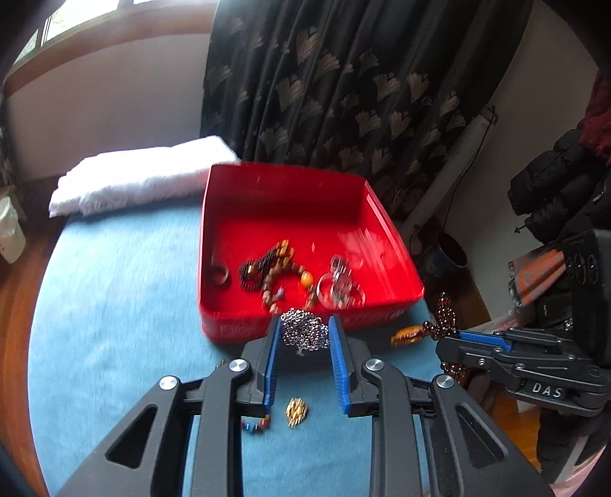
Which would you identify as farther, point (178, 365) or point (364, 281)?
point (364, 281)

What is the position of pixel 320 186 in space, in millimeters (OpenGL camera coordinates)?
(25, 121, -372)

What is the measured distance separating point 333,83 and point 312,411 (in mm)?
933

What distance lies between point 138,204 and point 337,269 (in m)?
0.32

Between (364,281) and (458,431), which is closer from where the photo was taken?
(458,431)

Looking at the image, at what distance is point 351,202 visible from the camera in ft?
1.32

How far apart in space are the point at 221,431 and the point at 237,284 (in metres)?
0.23

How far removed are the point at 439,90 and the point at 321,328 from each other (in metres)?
1.19

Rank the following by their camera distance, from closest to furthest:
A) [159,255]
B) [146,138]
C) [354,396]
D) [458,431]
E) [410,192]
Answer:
1. [458,431]
2. [354,396]
3. [159,255]
4. [146,138]
5. [410,192]

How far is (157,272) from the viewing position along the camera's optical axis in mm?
243

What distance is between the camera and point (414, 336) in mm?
151

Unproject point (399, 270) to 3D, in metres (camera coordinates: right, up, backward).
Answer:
(0.130, -0.014, -0.306)

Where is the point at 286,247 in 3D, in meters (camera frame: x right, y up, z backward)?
(-0.024, 0.017, -0.301)

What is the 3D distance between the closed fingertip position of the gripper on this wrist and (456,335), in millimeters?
123

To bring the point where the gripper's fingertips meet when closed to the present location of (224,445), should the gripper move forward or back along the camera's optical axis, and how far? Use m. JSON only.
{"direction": "back", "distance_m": 0.088}

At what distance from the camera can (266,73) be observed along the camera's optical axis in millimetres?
587

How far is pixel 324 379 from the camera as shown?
0.23m

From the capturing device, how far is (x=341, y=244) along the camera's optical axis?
1.192 feet

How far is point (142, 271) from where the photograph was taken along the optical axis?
0.24 meters

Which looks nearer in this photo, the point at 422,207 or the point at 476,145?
the point at 476,145

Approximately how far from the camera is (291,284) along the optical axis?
0.957 feet

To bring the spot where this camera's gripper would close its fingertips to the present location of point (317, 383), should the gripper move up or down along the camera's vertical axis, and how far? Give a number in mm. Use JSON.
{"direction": "down", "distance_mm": 97}

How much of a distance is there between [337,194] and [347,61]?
630mm

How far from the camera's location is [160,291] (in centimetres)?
23.1

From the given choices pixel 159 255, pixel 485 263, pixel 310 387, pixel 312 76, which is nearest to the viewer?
pixel 310 387

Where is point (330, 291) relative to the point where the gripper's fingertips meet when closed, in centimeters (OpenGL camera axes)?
(3.3, -0.6, -17.0)

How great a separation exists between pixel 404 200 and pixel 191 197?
1212 millimetres
